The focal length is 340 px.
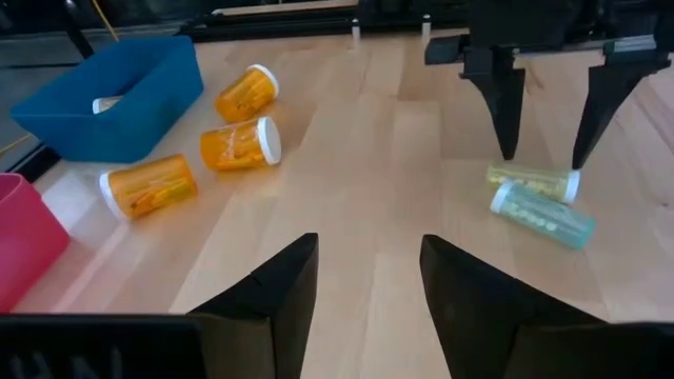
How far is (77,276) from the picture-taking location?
278 mm

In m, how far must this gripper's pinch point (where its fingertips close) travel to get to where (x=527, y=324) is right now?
0.06

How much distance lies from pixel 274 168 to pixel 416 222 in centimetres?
15.3

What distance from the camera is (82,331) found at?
3.5 cm

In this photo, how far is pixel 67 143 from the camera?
0.37 metres

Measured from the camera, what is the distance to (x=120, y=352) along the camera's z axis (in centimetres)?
3.6

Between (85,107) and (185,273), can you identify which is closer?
(185,273)

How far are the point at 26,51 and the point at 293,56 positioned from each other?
396.7 cm

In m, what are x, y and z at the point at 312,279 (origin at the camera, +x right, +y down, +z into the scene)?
(-0.008, 0.023, 0.093)

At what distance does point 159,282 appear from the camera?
10.39 inches

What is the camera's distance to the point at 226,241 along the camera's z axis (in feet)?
0.94

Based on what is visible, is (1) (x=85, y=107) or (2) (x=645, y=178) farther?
(1) (x=85, y=107)

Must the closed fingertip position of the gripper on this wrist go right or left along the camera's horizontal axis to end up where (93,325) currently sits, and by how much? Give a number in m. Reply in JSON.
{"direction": "left", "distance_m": 0.036}

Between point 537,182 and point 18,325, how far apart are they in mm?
308

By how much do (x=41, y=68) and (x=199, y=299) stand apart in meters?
3.69

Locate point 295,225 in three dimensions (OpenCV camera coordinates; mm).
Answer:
(-38, 27, 289)

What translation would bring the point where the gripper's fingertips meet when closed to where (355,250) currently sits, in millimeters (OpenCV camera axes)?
(2, 24, 154)

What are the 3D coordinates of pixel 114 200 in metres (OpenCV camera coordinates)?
(-0.196, 0.005, 0.294)

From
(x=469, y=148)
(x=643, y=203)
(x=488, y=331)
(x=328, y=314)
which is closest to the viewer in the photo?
(x=488, y=331)

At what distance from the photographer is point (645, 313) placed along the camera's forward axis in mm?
206

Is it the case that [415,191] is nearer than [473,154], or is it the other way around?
[415,191]

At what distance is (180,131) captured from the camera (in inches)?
16.38

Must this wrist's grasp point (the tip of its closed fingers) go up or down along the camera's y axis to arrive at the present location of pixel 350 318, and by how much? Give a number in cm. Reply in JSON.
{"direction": "down", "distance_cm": 6.3}

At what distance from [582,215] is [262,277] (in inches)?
9.85

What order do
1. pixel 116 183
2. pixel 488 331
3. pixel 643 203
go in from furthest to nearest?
pixel 116 183 > pixel 643 203 > pixel 488 331

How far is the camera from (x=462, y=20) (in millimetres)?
525

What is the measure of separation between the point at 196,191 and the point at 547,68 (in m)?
0.44
